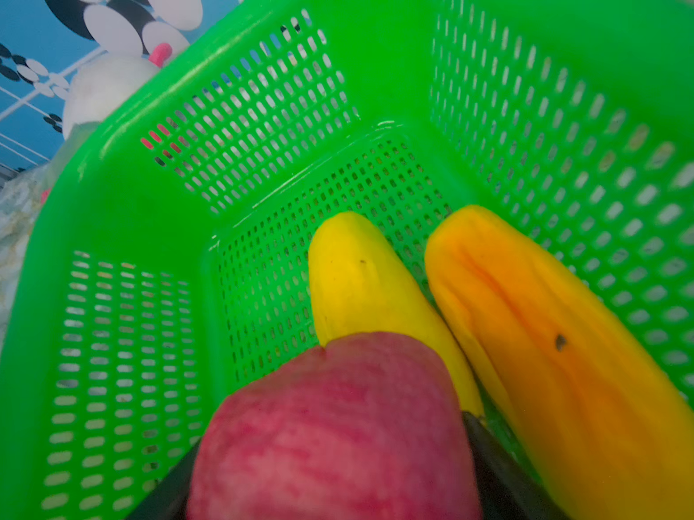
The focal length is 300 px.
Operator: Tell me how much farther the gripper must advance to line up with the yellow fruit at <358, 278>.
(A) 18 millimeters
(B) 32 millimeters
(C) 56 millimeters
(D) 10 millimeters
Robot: C
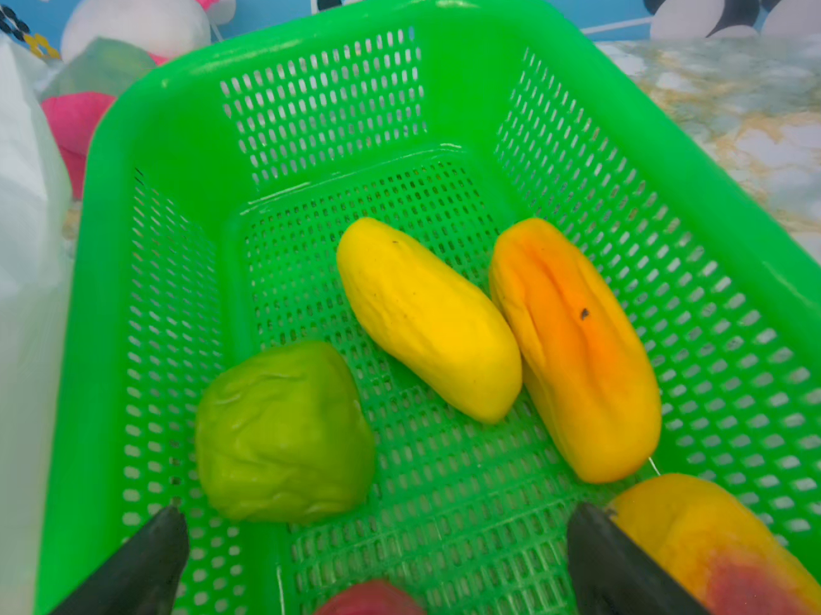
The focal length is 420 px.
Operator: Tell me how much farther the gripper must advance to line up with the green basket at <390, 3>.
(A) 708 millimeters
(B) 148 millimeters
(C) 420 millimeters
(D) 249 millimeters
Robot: D
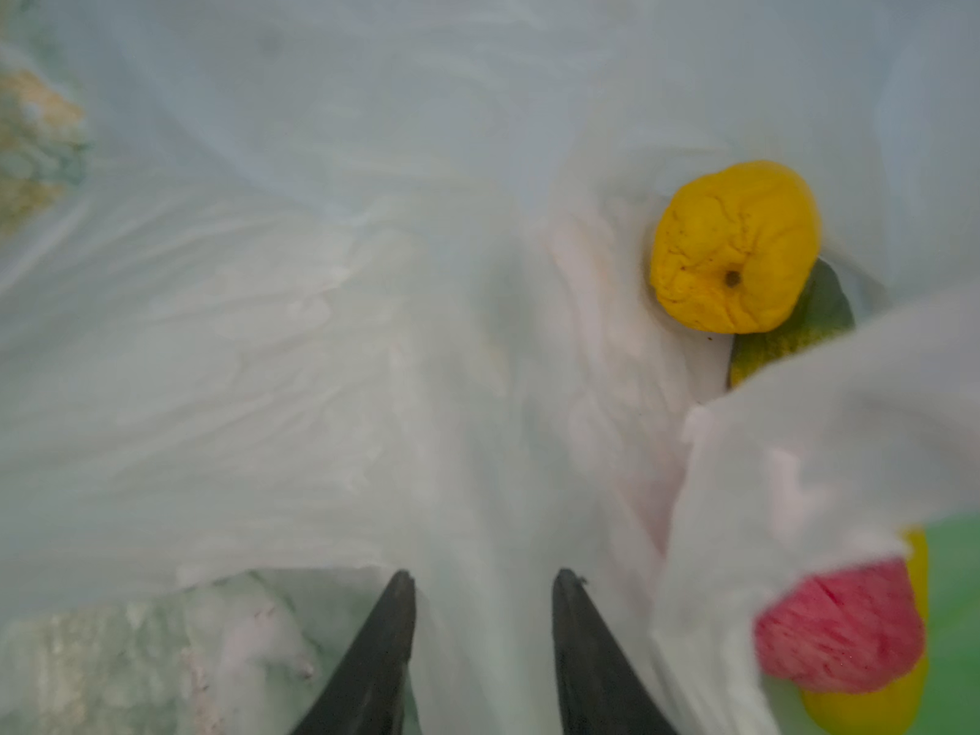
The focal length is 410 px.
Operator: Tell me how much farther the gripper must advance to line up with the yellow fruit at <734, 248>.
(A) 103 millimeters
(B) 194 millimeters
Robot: A
